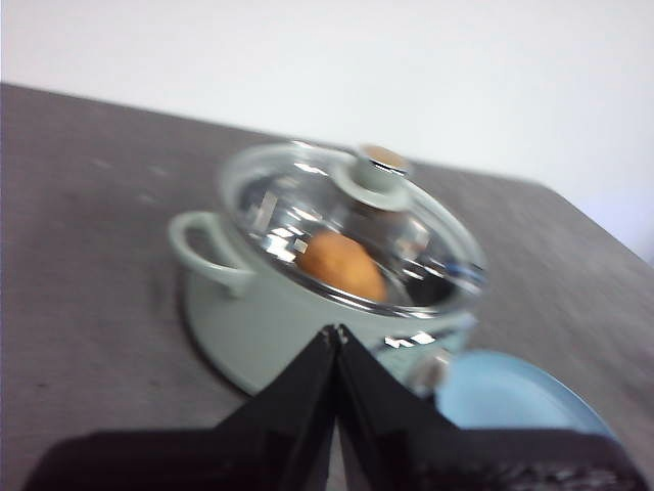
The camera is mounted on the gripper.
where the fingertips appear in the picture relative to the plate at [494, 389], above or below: Above.
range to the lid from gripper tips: 27.8 cm.
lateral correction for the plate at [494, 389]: Right.
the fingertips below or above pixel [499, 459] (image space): Above.
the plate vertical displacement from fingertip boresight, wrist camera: Down by 22.9 cm.
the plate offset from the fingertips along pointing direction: 27.6 cm.
